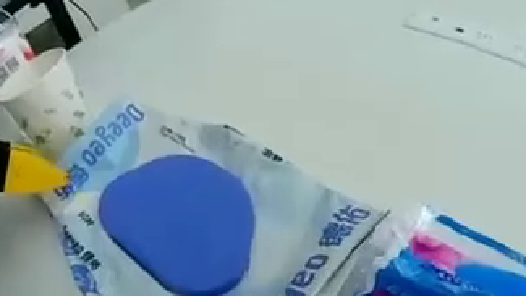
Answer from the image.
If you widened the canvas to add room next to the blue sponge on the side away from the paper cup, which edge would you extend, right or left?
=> right
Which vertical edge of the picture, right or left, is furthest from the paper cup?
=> right
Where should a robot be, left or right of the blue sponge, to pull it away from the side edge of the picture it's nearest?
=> right
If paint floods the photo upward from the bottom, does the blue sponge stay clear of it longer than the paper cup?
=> no
